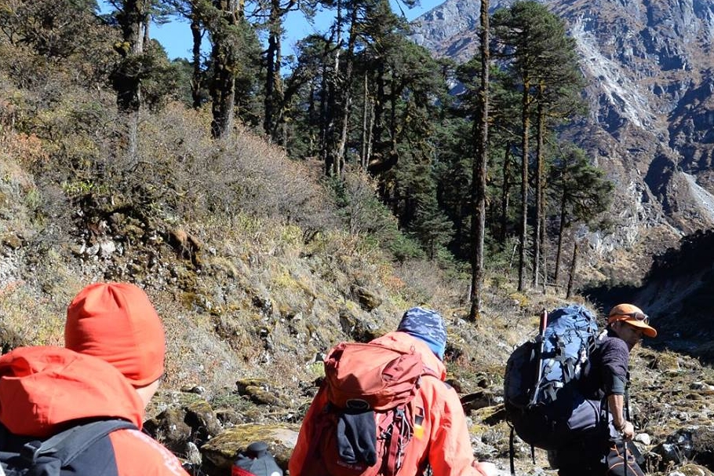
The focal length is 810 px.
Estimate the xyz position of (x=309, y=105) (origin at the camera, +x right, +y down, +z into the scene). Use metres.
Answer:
(-2.55, -7.66, 49.72)

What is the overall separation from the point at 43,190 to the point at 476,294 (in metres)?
12.9

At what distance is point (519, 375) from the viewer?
4.83 metres

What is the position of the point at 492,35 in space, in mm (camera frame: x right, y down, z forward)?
(5674, -8270, 33840)

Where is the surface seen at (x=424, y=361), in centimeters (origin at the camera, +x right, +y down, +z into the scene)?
(28, 51, 329)

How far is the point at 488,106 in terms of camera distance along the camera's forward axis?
25.0 meters

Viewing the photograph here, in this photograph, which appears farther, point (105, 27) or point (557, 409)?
point (105, 27)

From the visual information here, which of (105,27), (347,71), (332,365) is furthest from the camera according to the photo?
(347,71)

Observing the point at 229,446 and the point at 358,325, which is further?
the point at 358,325

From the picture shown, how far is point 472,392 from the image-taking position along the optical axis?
13.2 metres

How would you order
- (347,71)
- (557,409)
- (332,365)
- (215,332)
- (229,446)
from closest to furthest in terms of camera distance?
(332,365), (557,409), (229,446), (215,332), (347,71)

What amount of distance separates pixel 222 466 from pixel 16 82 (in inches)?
384

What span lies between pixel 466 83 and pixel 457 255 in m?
10.4

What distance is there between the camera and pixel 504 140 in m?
39.0

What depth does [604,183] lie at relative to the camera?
143 ft

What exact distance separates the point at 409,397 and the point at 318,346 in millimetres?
11854

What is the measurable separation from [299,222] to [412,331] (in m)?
13.8

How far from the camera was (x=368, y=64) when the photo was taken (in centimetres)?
3522

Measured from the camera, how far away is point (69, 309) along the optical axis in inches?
78.2

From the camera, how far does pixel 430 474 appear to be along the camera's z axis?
3.43m

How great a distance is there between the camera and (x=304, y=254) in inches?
660

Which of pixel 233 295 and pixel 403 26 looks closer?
pixel 233 295

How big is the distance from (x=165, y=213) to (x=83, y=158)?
1408mm
